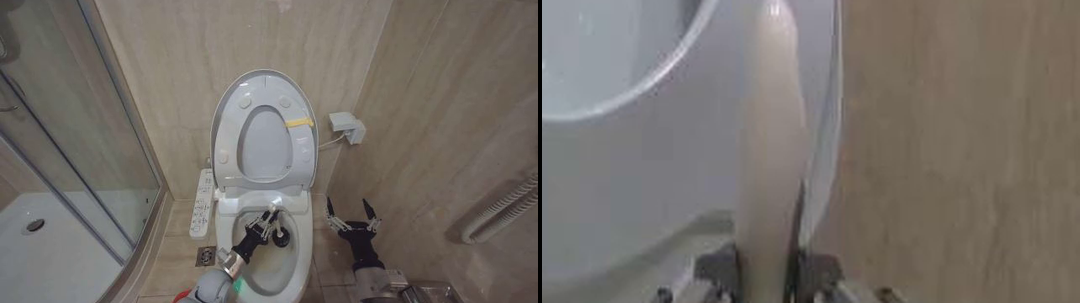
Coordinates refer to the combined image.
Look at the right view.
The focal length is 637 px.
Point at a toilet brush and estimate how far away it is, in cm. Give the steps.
Position in the image: (770, 143)
Edge pixels: (739, 167), (806, 173)
Size in the image = √((806 - 739)² + (173 - 167)²) = 67 px
True size ≈ 2.0 cm
Depth = focal length · true size / size in the image = 637 · 2.0 / 67 = 19.0 cm
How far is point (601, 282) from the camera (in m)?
0.311
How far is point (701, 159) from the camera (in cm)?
32.7
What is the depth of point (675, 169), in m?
0.316
